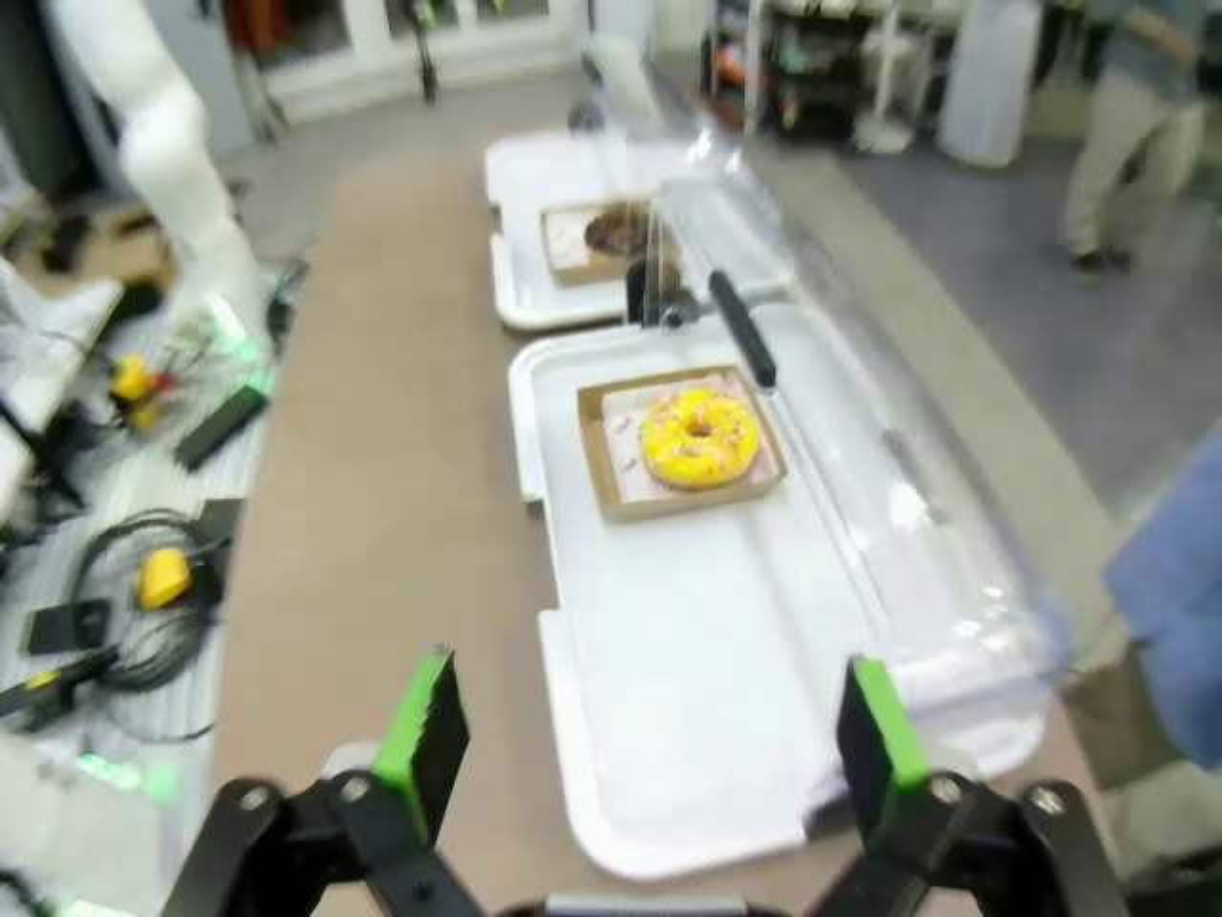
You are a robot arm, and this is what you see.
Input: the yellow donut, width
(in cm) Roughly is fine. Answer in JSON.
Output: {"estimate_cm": 9}
